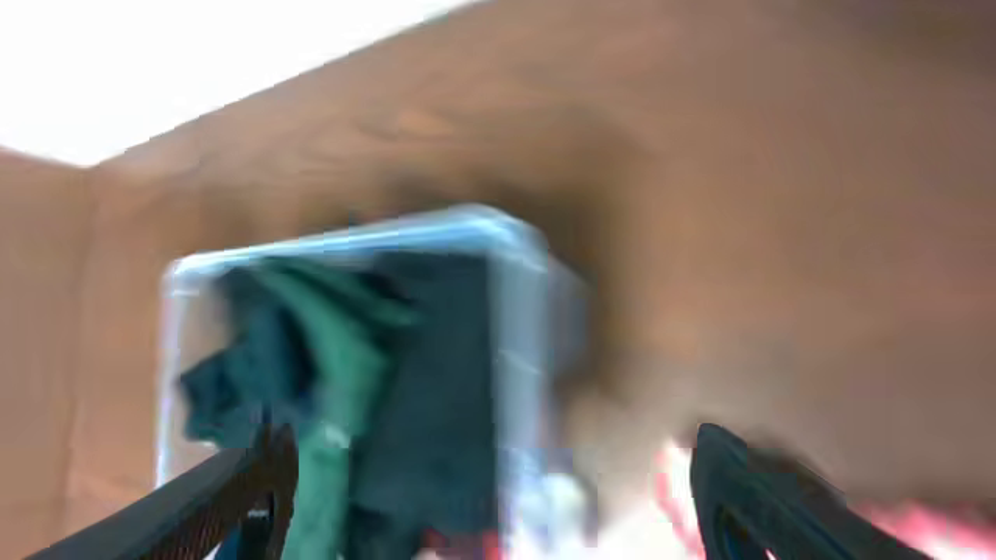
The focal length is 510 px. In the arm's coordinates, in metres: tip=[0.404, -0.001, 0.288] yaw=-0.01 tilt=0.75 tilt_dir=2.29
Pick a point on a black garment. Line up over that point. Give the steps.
Black garment: pixel (424, 458)
Where the gripper would land: (722, 368)
Error right in the picture ~ -0.173 m
Error up in the picture ~ -0.061 m
Picture right, in the arm's axes = (cos(yaw), sin(yaw)) = (cos(-0.01), sin(-0.01)) = (1.000, -0.010)
Picture up, in the arm's axes = (-sin(yaw), cos(yaw)) = (0.010, 1.000)
Move = error right * picture right + error up * picture up = -0.173 * (1.000, -0.010) + (-0.061) * (0.010, 1.000) = (-0.174, -0.059) m
Goal = tip + move = (0.404, -0.001) + (-0.174, -0.059) = (0.230, -0.060) m
Distance to move = sqrt((-0.174)**2 + (-0.059)**2) = 0.184 m
Lined up before moving (within 0.02 m)? 0.184 >= 0.02, so no
